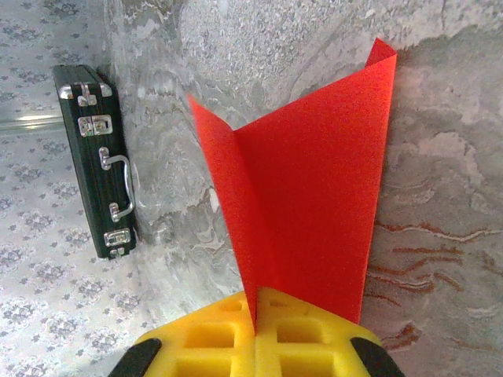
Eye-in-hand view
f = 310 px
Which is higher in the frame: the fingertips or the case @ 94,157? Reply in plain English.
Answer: In the frame, the case @ 94,157 appears higher than the fingertips.
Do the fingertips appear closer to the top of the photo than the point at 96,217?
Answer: No.
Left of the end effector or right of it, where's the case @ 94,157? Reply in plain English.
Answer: Relative to the end effector, the case @ 94,157 falls on the left.
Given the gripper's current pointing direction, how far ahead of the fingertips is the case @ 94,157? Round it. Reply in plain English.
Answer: In the gripper's forward direction, the gap from the tips to the case @ 94,157 measures 0.35 m.
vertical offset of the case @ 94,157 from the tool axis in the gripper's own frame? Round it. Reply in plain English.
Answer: In the gripper frame, the vertical correction needed to align with the case @ 94,157 is 0.08 m down.
